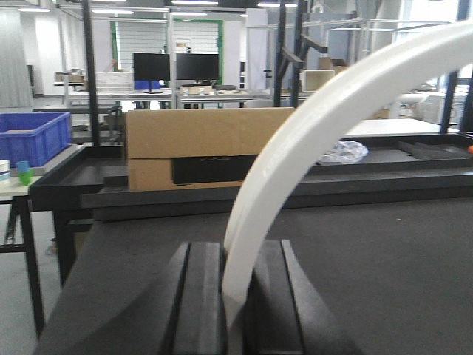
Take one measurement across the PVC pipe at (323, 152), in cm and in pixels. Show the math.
Real span ≈ 7.3 cm
Opposite edges: (227, 257), (438, 27)
Span in pixels = sqrt((438 - 227)^2 + (257 - 27)^2) = 312 px
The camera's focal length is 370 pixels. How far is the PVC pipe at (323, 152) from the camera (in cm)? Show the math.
Distance = focal length * real span / span in pixels = 370 * 7.3 / 312 = 8.7 cm
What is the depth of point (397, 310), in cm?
62.8
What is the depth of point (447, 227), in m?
0.928
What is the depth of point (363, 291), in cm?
67.8
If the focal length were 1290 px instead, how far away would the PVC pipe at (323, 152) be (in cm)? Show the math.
Distance = focal length * real span / span in pixels = 1290 * 7.3 / 312 = 30.2 cm
